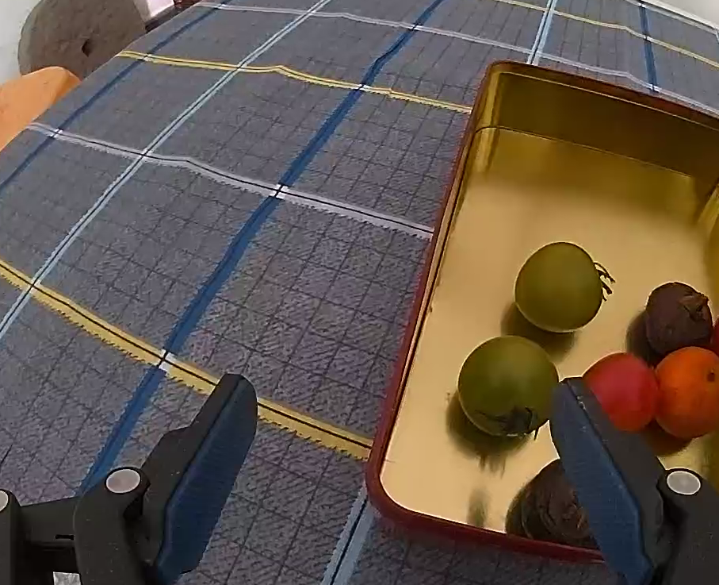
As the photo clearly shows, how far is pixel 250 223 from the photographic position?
0.24 metres

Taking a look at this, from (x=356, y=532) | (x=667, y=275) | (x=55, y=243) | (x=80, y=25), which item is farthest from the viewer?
(x=80, y=25)

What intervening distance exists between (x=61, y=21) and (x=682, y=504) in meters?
1.62

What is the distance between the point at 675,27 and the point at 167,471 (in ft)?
1.92

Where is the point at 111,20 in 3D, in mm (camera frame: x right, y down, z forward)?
(-820, -842, 1235)

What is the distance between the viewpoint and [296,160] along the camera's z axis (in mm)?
269

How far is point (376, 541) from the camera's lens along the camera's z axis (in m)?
0.16

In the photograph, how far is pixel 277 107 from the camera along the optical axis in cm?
29.9

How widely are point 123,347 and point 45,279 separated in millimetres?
75

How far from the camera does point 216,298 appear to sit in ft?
0.71

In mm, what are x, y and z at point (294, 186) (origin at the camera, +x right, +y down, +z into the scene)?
(-36, -57, 257)

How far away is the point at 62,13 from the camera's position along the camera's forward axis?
1.08 metres

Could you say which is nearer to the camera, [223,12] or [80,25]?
[223,12]

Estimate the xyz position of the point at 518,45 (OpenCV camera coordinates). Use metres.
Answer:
(0.128, -0.200, 0.344)

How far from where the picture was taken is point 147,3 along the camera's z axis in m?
1.42

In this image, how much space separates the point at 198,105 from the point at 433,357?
9.35 inches

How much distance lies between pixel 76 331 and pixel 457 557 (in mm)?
195

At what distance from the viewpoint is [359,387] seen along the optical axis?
19.1 centimetres

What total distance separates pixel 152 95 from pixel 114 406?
24.0cm

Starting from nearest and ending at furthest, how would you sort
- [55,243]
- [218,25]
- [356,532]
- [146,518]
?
[146,518]
[356,532]
[55,243]
[218,25]

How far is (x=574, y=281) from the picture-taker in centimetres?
17.7

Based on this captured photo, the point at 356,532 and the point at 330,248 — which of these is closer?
the point at 356,532
